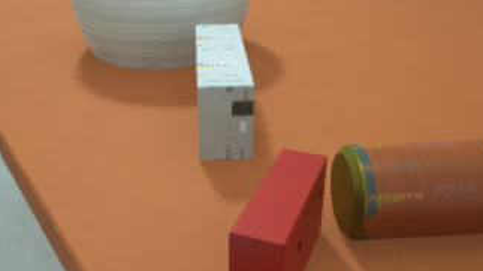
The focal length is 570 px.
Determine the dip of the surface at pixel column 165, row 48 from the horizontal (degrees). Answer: 71
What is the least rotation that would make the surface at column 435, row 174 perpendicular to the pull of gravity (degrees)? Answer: 41
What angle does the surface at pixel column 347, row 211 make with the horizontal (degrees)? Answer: 90
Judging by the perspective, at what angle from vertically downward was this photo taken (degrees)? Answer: 63
